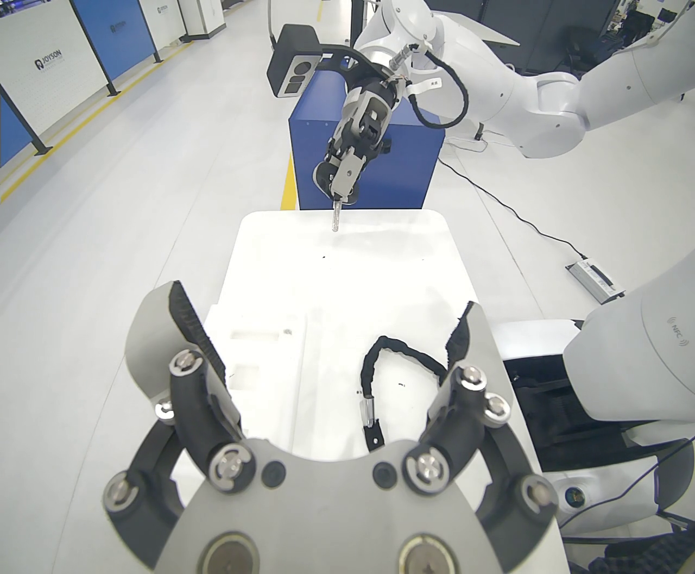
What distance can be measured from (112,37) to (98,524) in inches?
196.58

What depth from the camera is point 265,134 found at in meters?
2.33

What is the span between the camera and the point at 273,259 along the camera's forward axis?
67.2cm

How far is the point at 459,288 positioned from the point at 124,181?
2487 mm

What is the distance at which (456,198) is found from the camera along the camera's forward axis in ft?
6.03

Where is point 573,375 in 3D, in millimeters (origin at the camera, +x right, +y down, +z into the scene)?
(450, 156, 460)

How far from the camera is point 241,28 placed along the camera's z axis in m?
5.01

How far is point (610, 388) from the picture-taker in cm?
37.6

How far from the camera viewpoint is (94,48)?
105.88 inches

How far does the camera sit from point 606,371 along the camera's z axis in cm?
38.4

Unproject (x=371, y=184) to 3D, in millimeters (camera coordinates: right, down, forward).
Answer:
(115, -322, 777)

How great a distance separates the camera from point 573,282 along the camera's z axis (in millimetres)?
1400

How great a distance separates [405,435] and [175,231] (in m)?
1.73

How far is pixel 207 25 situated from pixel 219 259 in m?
5.67

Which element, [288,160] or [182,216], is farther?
[288,160]

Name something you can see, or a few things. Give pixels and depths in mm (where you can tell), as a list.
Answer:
- blue cabinet [412,158]: 707 mm
- key [336,218]

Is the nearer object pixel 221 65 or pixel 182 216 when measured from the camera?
pixel 182 216
